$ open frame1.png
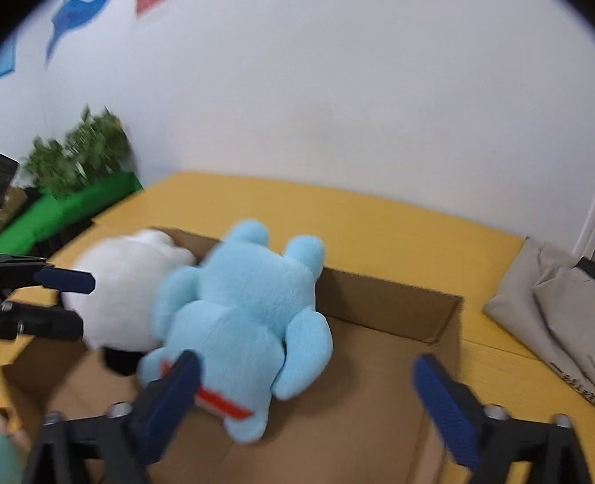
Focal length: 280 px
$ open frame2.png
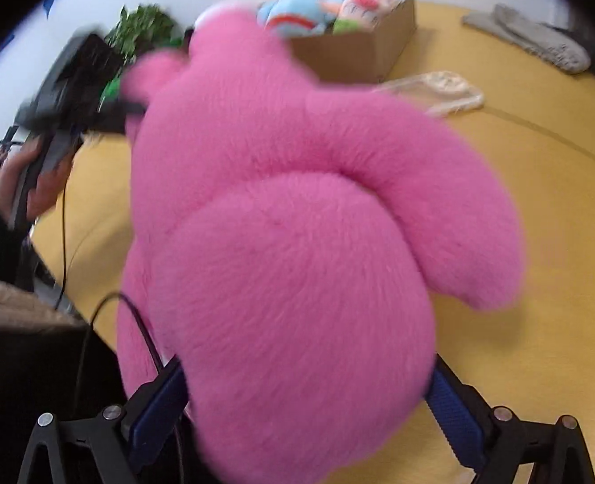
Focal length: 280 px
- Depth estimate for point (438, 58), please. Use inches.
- 12.5in
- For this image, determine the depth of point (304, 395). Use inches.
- 3.0in
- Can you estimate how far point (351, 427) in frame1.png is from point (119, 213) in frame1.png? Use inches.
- 28.5in
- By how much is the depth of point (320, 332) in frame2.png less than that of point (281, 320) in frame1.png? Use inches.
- 5.8in
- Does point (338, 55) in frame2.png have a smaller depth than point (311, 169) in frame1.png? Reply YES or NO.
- YES
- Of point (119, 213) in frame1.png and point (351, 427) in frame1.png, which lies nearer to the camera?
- Point (351, 427) in frame1.png
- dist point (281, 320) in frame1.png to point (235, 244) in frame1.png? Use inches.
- 3.2in
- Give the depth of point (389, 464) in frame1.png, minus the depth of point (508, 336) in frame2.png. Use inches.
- 1.6in
